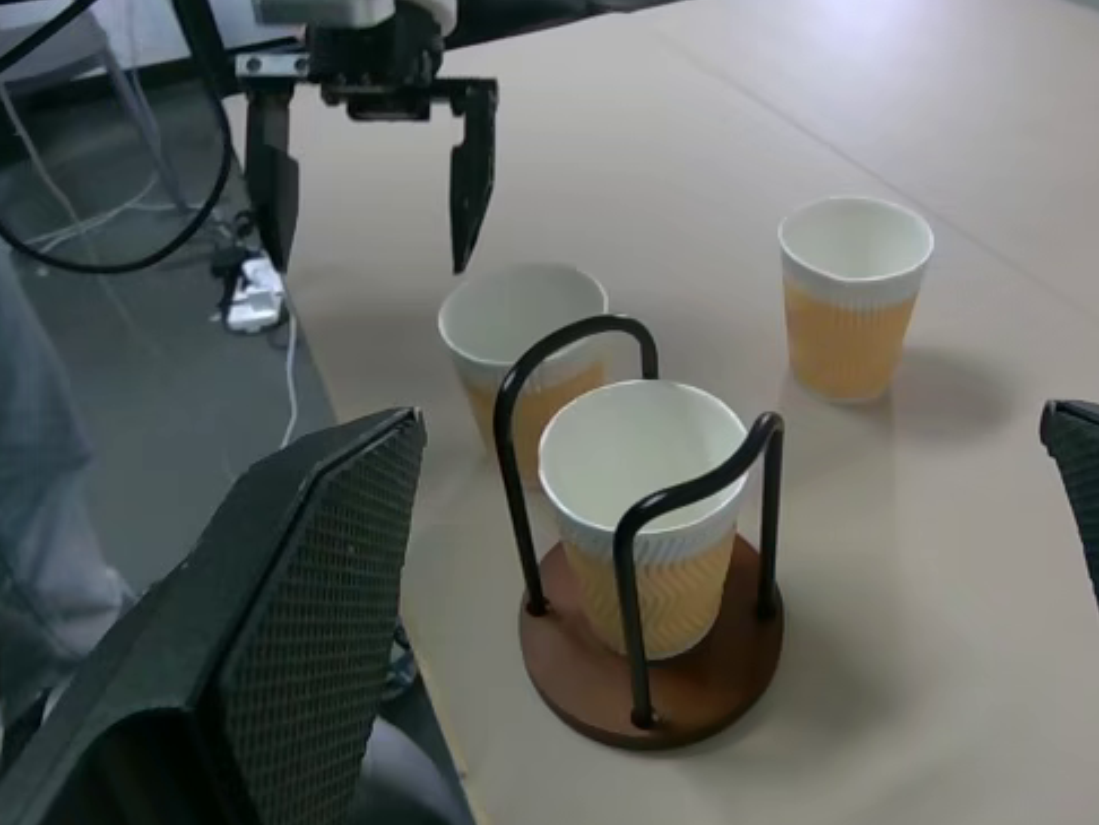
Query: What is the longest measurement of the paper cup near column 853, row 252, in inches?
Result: I'd put the paper cup near column 853, row 252 at 3.9 inches.
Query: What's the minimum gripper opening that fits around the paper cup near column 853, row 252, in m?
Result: Just about 0.059 metres.
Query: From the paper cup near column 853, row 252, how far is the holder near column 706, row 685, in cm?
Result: roughly 22.1 centimetres
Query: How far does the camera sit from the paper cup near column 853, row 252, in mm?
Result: The depth is 443 millimetres.
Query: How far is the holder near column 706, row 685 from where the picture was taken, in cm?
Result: I'd say 32.6 centimetres.
